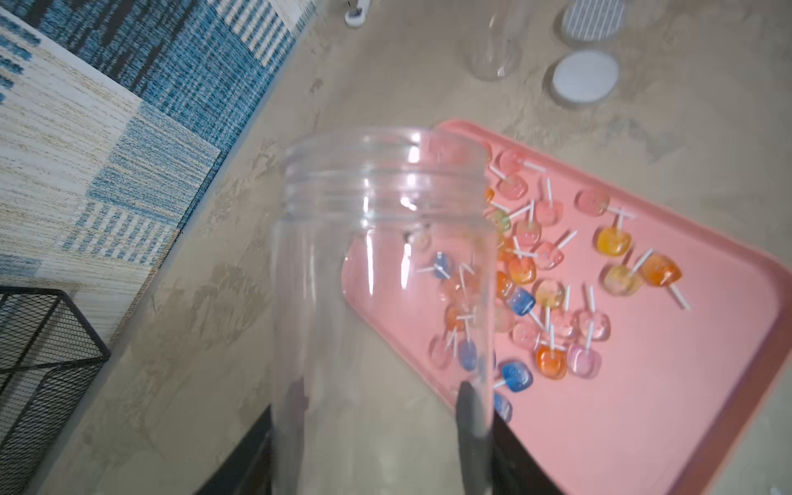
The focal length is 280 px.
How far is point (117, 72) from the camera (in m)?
0.312
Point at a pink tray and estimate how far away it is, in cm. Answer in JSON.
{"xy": [639, 430], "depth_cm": 20.0}
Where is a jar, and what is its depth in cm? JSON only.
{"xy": [383, 358], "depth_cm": 6.7}
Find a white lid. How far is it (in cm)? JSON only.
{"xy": [587, 71], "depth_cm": 26.5}
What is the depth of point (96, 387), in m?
0.394
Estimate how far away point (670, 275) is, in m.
0.213
